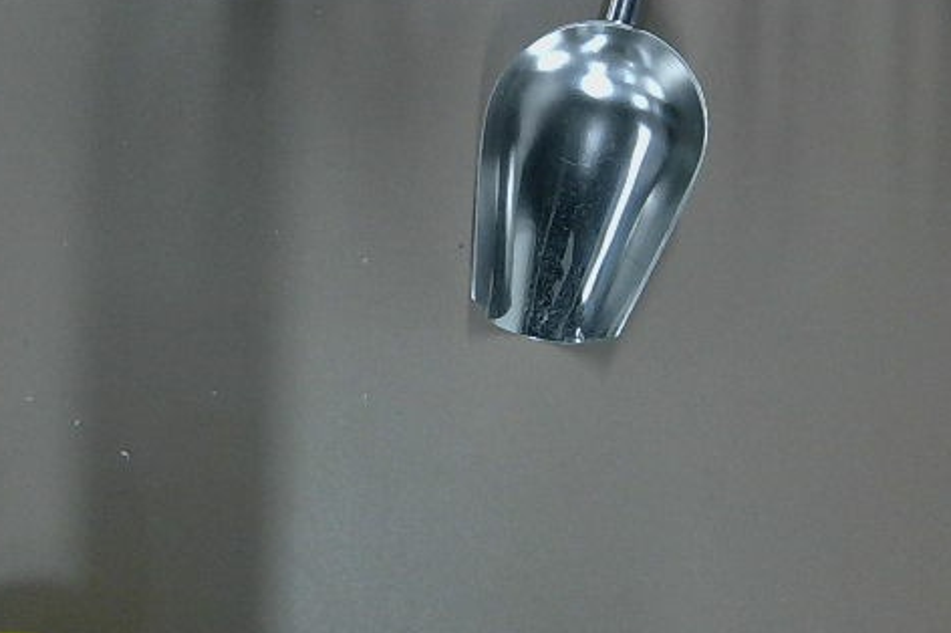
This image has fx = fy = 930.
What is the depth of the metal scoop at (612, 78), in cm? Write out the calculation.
True size ≈ 8.4 cm
Endpoints: (532, 43), (706, 119)
Size in the image = √((706 − 532)² + (119 − 43)²) = 190 px
Depth = focal length × true size / size in the image = 930 × 8.4 / 190 = 41.1 cm
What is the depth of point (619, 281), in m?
0.430
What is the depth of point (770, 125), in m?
0.452
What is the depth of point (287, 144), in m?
0.444
